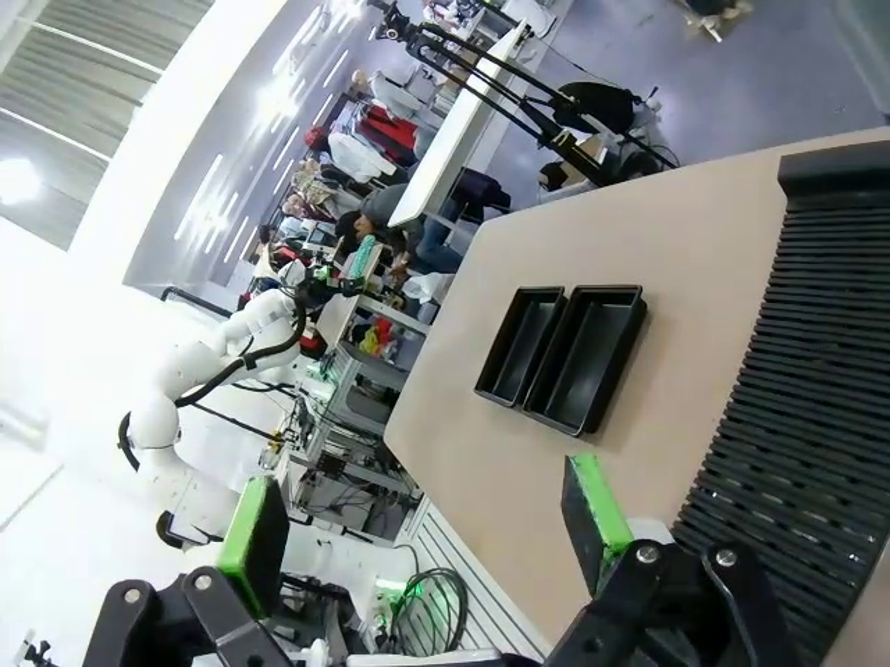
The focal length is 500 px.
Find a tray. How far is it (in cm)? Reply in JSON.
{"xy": [518, 334], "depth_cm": 81.3}
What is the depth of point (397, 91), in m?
5.215
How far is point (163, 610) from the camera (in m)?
0.084
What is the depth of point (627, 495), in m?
0.470
